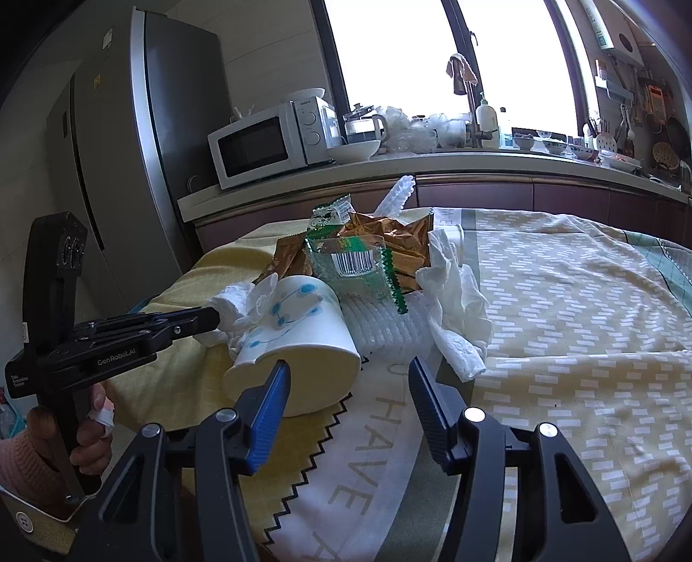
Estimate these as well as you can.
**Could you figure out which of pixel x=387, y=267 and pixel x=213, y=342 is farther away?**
pixel x=213, y=342

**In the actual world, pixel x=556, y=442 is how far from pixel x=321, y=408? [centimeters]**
11.5 centimetres

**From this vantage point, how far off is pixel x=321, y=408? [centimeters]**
13.6 centimetres

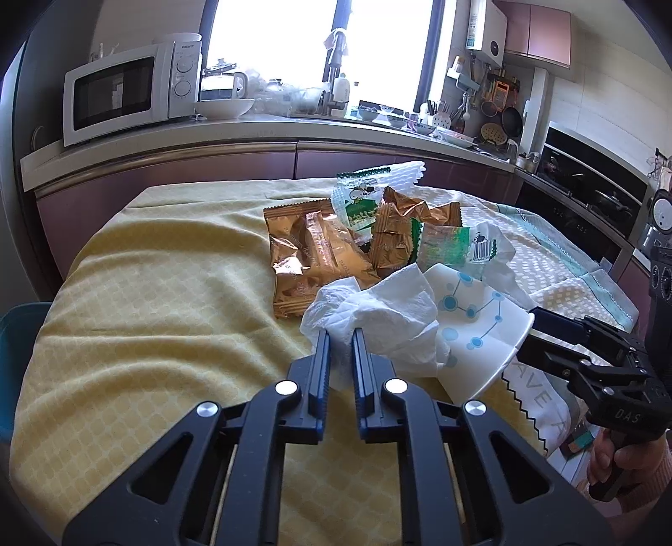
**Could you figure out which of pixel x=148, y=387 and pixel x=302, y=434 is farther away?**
pixel x=148, y=387

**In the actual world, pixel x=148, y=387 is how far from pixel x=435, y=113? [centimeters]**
175.8 centimetres

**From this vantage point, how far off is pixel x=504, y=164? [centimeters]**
114.0 centimetres

